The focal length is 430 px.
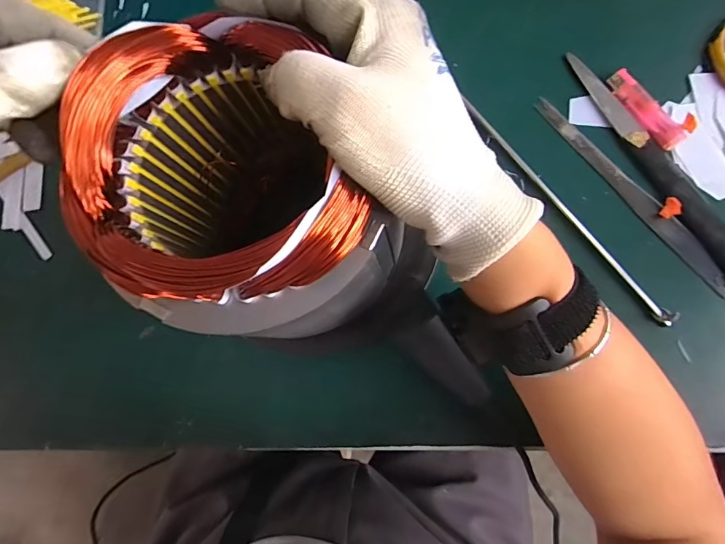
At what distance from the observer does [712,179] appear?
12.44 inches

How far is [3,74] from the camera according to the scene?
0.589 ft

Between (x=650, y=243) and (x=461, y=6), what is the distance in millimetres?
270

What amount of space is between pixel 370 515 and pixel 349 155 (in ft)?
1.223

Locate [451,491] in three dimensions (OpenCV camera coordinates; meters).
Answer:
(0.094, 0.224, 0.455)

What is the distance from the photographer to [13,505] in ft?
3.835

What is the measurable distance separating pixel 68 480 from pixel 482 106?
131.7cm

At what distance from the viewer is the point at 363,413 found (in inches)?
12.77

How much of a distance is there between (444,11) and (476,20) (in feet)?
0.102

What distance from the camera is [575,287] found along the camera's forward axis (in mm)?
192

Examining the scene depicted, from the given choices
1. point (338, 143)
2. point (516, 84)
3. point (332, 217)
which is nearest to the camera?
point (338, 143)

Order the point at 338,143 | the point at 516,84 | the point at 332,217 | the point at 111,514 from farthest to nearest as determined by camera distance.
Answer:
the point at 111,514 → the point at 516,84 → the point at 332,217 → the point at 338,143

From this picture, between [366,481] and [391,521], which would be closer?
[391,521]

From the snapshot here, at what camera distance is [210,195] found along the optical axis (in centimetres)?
27.8

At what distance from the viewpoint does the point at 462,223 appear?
175 mm

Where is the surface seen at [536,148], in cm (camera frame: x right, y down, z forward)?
(14.6, -10.3, 34.4)

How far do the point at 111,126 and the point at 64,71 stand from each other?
0.088 feet

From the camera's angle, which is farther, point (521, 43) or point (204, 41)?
point (521, 43)

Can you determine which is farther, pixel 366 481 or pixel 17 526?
pixel 17 526

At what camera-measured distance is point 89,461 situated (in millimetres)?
1174

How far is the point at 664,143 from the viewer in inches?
12.70

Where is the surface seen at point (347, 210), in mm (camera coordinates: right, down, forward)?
(-5, -27, 184)

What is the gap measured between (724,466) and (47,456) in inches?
66.34
